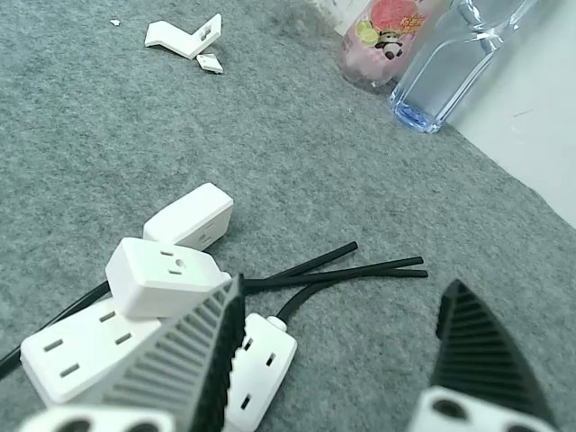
Query: What is the distance between the spot at pixel <84, 276> and the pink patterned cup seen at <387, 31>, measured point to point, in mm? Roughly is fine. Use a full sentence.
Result: The distance from the spot at pixel <84, 276> to the pink patterned cup seen at <387, 31> is 275 mm.
Query: Camera distance of the pink patterned cup seen at <387, 31>, in mm? Roughly is fine. Use a full sentence.
Result: The range from the camera to the pink patterned cup seen at <387, 31> is 314 mm.
Query: whats closer to the camera the spot at pixel <36, 302> or the spot at pixel <274, 147>
Use a full sentence.
Result: Of the spot at pixel <36, 302> and the spot at pixel <274, 147>, the shallower in depth is the spot at pixel <36, 302>.
Query: Range to the spot at pixel <84, 276>, in mm? Roughly is fine. Use a full sentence.
Result: The distance between the lens and the spot at pixel <84, 276> is 171 mm.
Query: How far away from the viewer does the spot at pixel <455, 149> sit, in mm? Roughly is fine. Use a full sentence.
Result: The camera sees the spot at pixel <455, 149> at a depth of 340 mm.
